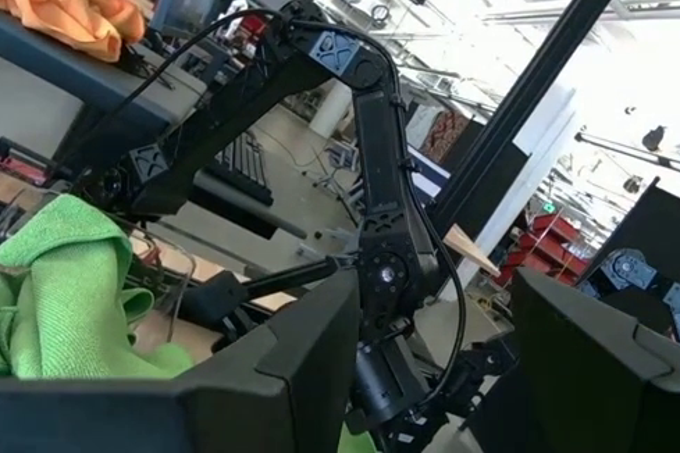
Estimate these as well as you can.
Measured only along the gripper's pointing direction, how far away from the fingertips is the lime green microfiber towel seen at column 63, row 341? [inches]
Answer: The approach-axis offset between the TCP and the lime green microfiber towel seen at column 63, row 341 is 5.4 in.
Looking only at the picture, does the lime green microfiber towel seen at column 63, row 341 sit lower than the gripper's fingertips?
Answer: Yes.
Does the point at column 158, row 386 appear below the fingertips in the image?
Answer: Yes.
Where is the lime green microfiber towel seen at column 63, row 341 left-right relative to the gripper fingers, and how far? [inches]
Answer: The lateral move that lines the hand up with the lime green microfiber towel seen at column 63, row 341 is 8.7 in left.
